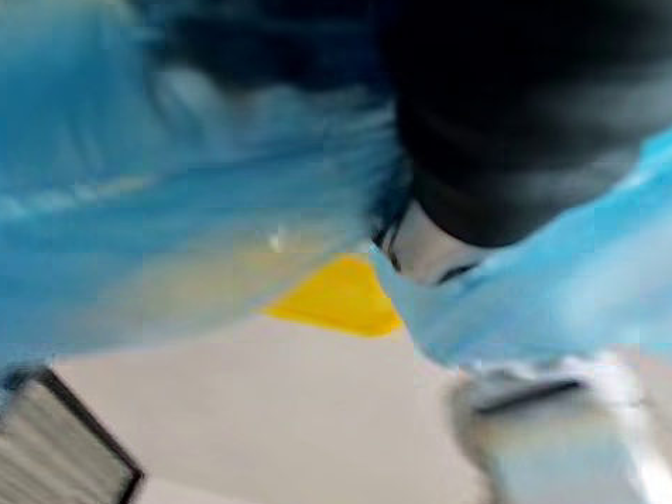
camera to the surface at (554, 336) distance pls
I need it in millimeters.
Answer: About 107 millimeters
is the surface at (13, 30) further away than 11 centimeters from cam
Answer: No
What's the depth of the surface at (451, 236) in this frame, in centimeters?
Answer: About 7.9 centimeters
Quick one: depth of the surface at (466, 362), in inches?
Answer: About 4.7 inches
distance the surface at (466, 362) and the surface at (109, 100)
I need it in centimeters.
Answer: About 10.4 centimeters
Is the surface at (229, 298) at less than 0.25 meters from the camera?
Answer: Yes
